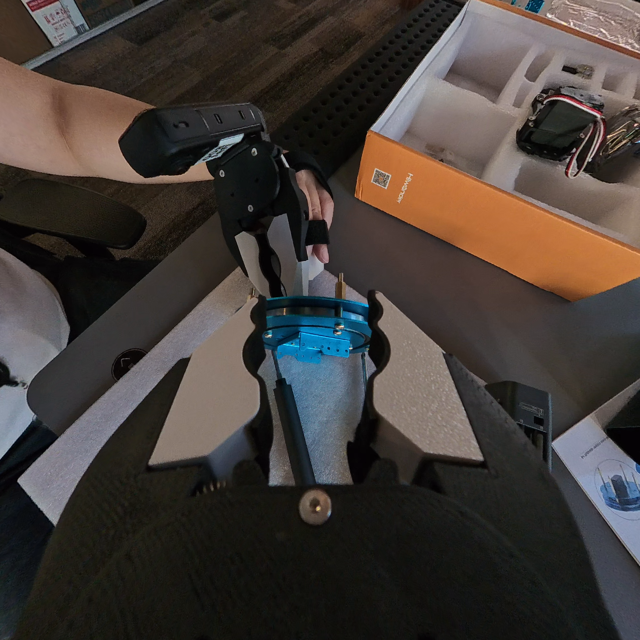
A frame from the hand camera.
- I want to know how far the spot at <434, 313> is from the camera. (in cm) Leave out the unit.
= 29.3
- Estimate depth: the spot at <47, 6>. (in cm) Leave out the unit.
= 143.6
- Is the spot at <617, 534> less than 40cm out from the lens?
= Yes.
